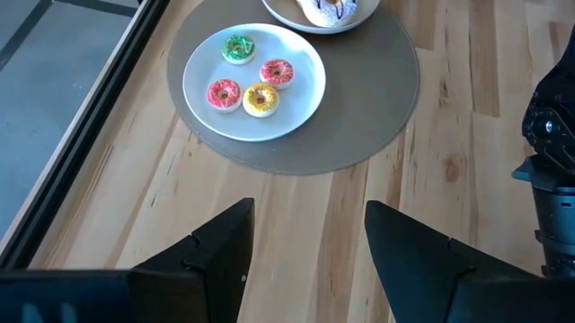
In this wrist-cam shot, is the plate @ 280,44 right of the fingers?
no

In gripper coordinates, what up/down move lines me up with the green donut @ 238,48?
up 7.1 centimeters

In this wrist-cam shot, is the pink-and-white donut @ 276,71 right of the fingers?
no

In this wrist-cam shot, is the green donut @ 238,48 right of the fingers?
no

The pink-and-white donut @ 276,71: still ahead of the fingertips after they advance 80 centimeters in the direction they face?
no

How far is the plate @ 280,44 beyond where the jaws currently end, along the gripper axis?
roughly 39.2 centimeters

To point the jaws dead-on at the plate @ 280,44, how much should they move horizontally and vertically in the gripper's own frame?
left 2.5 centimeters / up 7.8 centimeters

